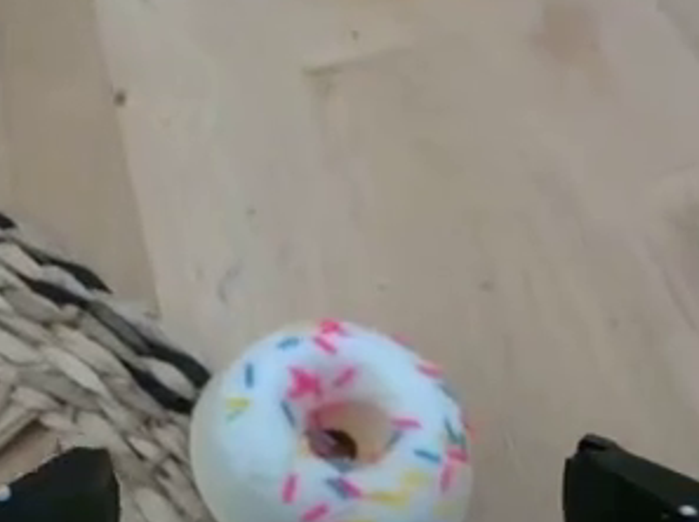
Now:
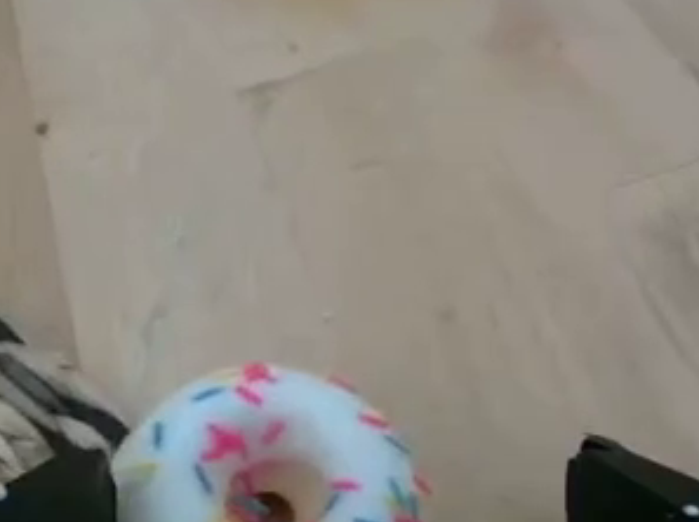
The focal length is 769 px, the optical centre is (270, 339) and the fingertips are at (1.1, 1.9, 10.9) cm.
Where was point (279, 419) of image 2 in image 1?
[350, 366]
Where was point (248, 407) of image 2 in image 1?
[324, 355]
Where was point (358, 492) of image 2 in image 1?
[418, 429]
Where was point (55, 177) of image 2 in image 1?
[133, 143]
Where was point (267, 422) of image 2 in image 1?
[339, 368]
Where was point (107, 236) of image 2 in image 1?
[182, 199]
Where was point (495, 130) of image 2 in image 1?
[536, 121]
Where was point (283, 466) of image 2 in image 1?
[351, 406]
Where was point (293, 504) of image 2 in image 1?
[356, 439]
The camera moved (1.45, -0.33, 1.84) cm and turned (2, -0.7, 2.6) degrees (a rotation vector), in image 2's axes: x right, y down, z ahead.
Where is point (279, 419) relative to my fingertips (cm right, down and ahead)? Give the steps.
In image 1: (350, 366)
Lens distortion: small
Corrected for the turn = (350, 366) rotated by (-2, 0.7, -2.6) degrees = (361, 389)
Parallax in x = 361 - 279 = 82 px
Pixels from centre = 361 - 270 = 91 px
Depth = (focal length * move right - pixels from centre * move ahead) / parallax = (769 * 1.45 - 91 * 1.84) / 82 = (1115.05 - 167.44) / 82 = 947.61 / 82 = 11.6 cm
Right of the camera = (x - centre x) * depth / focal length = (279 - 270) * 11.6 / 769 = 0.1 cm
Down from the camera = (y - centre y) * depth / focal length = (419 - 339) * 11.6 / 769 = 1.2 cm
From the fingertips = (right, down, depth) - fingertips = (0.1, 1.2, 11.6) - (1.1, 1.9, 10.9) = (-1.0, -0.7, 0.7) cm
Between the fingers? maybe
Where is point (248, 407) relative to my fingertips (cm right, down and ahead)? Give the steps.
In image 1: (324, 355)
Lens distortion: small
Corrected for the turn = (324, 355) rotated by (-2, 0.7, -2.6) degrees = (335, 379)
Parallax in x = 335 - 248 = 87 px
Pixels from centre = 335 - 270 = 65 px
Depth = (focal length * move right - pixels from centre * move ahead) / parallax = (769 * 1.45 - 65 * 1.84) / 87 = (1115.05 - 119.6) / 87 = 995.45 / 87 = 11.4 cm
Right of the camera = (x - centre x) * depth / focal length = (248 - 270) * 11.4 / 769 = -0.3 cm
Down from the camera = (y - centre y) * depth / focal length = (407 - 339) * 11.4 / 769 = 1.0 cm
From the fingertips = (right, down, depth) - fingertips = (-0.3, 1.0, 11.4) - (1.1, 1.9, 10.9) = (-1.4, -0.9, 0.5) cm
Between the fingers? maybe
